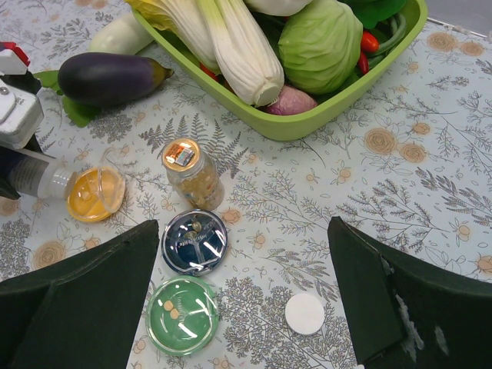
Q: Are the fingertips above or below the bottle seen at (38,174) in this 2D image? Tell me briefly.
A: The fingertips appear below the bottle seen at (38,174) in the 2D image.
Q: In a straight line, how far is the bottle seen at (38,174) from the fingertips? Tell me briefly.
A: The bottle seen at (38,174) is 0.294 m away.
